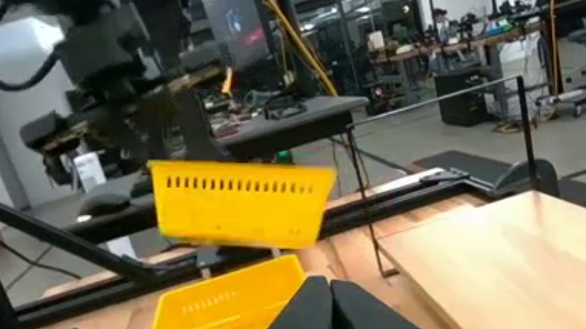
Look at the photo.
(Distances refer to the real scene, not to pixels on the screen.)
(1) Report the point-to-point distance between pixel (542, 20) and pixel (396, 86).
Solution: 122.5 cm.
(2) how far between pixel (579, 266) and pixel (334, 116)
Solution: 74.1 cm.
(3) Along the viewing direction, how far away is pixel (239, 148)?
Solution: 109.4 cm.
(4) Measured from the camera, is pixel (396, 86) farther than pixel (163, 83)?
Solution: Yes.
